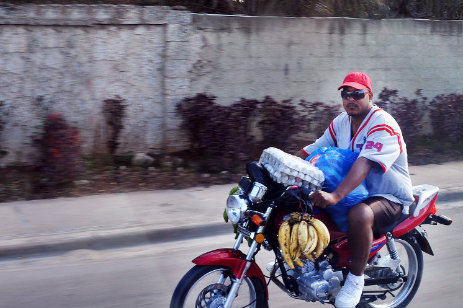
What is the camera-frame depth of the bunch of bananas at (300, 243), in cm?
332.2
